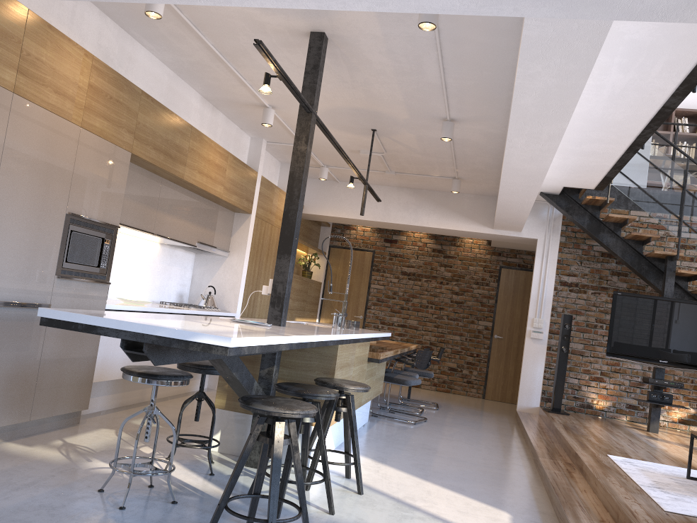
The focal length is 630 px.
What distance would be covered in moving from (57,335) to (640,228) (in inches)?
273

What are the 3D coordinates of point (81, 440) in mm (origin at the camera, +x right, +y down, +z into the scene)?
(-1723, 1154, 4029)

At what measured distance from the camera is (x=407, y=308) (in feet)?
33.7

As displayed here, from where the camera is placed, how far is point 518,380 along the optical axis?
385 inches

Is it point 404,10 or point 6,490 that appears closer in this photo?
point 404,10

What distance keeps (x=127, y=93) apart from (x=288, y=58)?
1189 mm

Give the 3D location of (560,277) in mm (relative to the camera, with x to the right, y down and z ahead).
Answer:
(2758, 203, 8153)

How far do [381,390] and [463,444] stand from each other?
38.8 inches

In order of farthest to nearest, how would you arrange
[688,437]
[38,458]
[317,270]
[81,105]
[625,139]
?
[317,270]
[688,437]
[625,139]
[81,105]
[38,458]

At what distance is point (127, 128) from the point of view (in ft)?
14.9

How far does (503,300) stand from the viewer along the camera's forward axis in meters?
9.96

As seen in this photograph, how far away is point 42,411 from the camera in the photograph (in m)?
4.00

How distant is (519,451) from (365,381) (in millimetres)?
1717

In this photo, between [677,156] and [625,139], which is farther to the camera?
[677,156]

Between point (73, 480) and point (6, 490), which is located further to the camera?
point (73, 480)

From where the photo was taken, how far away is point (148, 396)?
5699 millimetres

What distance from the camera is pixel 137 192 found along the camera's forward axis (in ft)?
16.8

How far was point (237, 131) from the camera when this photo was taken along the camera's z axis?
678cm

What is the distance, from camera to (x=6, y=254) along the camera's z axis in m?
3.54

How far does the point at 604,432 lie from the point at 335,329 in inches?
133

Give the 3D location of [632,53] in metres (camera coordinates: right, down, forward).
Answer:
(1.74, -1.27, 3.85)

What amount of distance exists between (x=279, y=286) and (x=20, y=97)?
72.2 inches

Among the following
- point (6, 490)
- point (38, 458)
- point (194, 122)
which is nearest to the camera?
point (6, 490)
